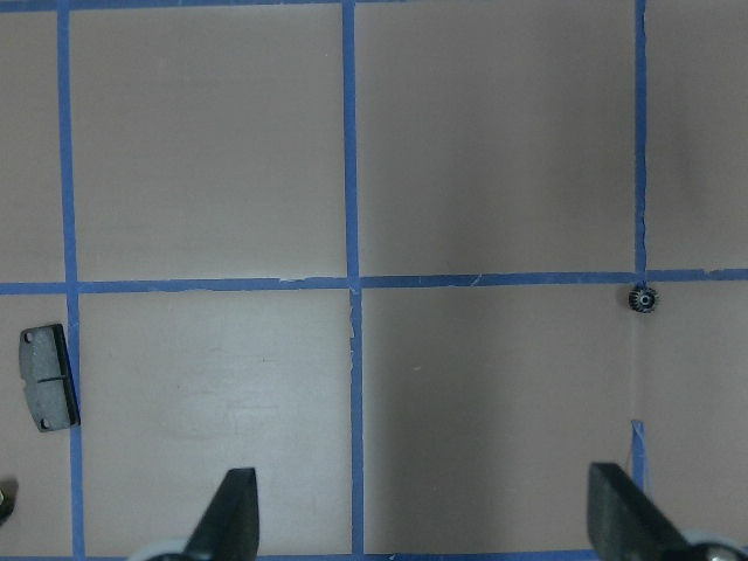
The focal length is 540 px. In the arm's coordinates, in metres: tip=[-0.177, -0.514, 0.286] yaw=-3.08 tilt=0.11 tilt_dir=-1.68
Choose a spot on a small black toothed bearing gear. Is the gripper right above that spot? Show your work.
Small black toothed bearing gear: at (643, 297)
Where the gripper would land: (388, 349)
Gap right in the image: about 0.215 m
Gap up in the image: about 0.040 m
Image right, in the arm's axes = (cos(yaw), sin(yaw)) = (cos(-3.08), sin(-3.08)) = (-0.998, -0.062)
Image up, in the arm's axes = (-sin(yaw), cos(yaw)) = (0.062, -0.998)
Move = gap right * image right + gap up * image up = 0.215 * (-0.998, -0.062) + 0.040 * (0.062, -0.998) = (-0.212, -0.053) m
Goal = tip + move = (-0.177, -0.514) + (-0.212, -0.053) = (-0.389, -0.567) m
Length of the move = sqrt((-0.212)^2 + (-0.053)^2) = 0.219 m
Lined up (within 0.02 m)? 0.219 >= 0.02, so no
